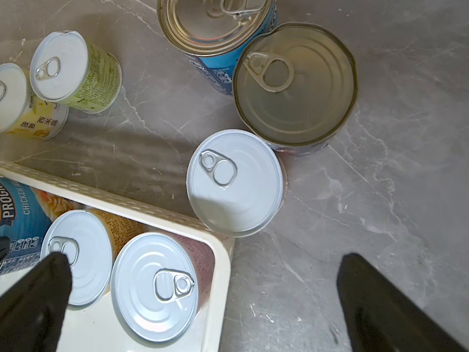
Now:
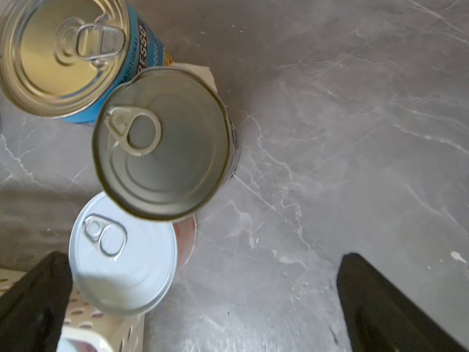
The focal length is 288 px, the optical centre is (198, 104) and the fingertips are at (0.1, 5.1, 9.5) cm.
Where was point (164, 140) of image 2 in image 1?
[295, 82]
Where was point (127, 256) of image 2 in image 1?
[235, 188]
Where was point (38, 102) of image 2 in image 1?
[188, 46]
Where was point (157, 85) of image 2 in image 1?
[294, 37]
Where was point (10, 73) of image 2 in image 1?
[170, 19]
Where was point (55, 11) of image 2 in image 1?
out of view
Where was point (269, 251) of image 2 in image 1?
[357, 218]
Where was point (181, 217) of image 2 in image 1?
[302, 146]
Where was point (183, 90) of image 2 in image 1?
[316, 44]
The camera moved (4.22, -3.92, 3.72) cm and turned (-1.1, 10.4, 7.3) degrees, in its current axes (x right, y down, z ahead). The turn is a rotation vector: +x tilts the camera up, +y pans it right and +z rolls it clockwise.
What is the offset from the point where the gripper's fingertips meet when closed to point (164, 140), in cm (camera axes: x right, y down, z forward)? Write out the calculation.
In image 1: (295, 82)
Lens distortion: small
Without the rotation = (295, 82) rotated by (1.1, -10.4, -7.3) degrees = (236, 69)
Shift in x = 236 - 164 = 72 px
Pixels from centre = 236 - 198 = 38 px
Depth = (focal length × move right - pixels from centre × move ahead) / shift = (288 × 4.22 - 38 × 3.72) / 72 = (1215.36 - 141.36) / 72 = 1074 / 72 = 14.9 cm
Right of the camera ≈ -1.8 cm
Down from the camera ≈ 1.7 cm
Offset = (right, down, depth) - fingertips = (-1.8, 1.7, 14.9) - (0.1, 5.1, 9.5) = (-1.9, -3.4, 5.4) cm
Between the fingers? no
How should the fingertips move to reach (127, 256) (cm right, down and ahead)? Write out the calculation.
In image 1: (235, 188)
Lens distortion: small
Without the rotation = (235, 188) rotated by (1.1, -10.4, -7.3) degrees = (192, 179)
Shift in y = 179 - 256 = -77 px
Pixels from centre = 179 - 104 = 75 px
Depth = (focal length × move down - pixels from centre × move ahead) / shift = (288 × (-3.92) - 75 × 3.72) / (-77) = (-1128.96 - 279) / (-77) = -1407.96 / (-77) = 18.3 cm
Right of the camera ≈ -4.5 cm
Down from the camera ≈ 9.0 cm
Offset = (right, down, depth) - fingertips = (-4.5, 9.0, 18.3) - (0.1, 5.1, 9.5) = (-4.6, 3.9, 8.8) cm
Between the fingers? no
